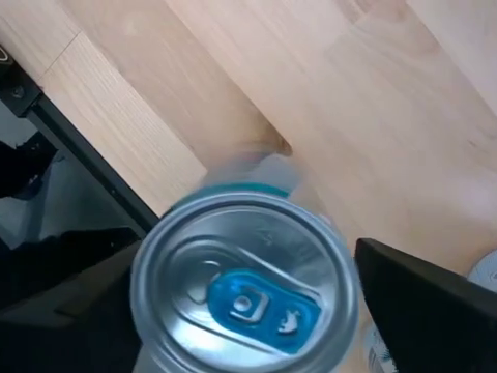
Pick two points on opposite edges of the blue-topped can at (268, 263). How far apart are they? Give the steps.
Physical size ≈ 5.5 cm
Opposite edges: (135, 263), (353, 263)
Size in pixels = 353 - 135 = 218 px
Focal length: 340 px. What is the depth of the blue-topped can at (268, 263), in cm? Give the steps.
Depth = focal length · physical size / size in pixels = 340 · 5.5 / 218 = 8.6 cm
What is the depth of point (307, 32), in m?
0.183
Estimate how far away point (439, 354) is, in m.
0.070
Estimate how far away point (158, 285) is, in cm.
8.4
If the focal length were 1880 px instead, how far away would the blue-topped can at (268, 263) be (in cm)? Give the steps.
Depth = focal length · physical size / size in pixels = 1880 · 5.5 / 218 = 47.4 cm
